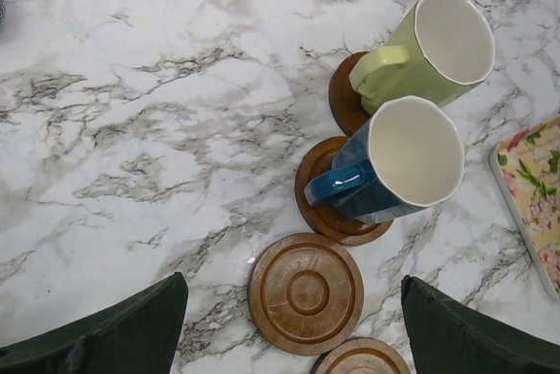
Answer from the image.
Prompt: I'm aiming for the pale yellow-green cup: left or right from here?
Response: right

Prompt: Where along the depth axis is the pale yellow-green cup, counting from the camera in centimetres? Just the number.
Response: 31.6

